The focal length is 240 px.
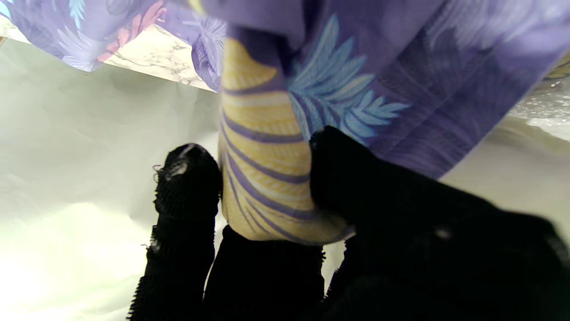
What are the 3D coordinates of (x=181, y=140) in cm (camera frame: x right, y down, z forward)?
(-24.6, -5.6, 61.1)

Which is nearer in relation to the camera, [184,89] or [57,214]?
[57,214]

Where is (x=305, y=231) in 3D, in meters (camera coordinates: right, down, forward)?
(0.010, 0.025, 0.090)

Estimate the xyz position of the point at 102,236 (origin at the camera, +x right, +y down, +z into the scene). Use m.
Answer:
(-0.345, 0.144, 0.472)

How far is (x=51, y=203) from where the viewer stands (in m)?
0.40

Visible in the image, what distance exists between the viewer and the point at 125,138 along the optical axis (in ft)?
1.60

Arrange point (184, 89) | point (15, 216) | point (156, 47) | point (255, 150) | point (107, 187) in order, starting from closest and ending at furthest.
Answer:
point (255, 150) < point (156, 47) < point (15, 216) < point (107, 187) < point (184, 89)

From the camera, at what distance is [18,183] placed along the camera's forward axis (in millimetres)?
375

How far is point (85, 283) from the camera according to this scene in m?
0.47

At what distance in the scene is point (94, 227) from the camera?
456mm

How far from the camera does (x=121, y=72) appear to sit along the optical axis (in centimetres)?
47.8

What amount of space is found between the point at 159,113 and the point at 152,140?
0.06 m

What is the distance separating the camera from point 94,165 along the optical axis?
0.45m

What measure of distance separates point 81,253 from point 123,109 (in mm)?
285

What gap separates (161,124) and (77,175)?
18.9cm

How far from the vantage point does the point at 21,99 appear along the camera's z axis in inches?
15.08

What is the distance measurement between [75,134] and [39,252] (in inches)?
8.09

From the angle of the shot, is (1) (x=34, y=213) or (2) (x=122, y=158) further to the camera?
(2) (x=122, y=158)

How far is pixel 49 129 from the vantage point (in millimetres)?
405

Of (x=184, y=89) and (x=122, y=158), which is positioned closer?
(x=122, y=158)

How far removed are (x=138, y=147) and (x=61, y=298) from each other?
0.31 metres

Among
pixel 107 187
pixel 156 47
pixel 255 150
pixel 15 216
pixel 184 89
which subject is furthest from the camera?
pixel 184 89

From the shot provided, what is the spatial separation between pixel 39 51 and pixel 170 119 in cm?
24.3
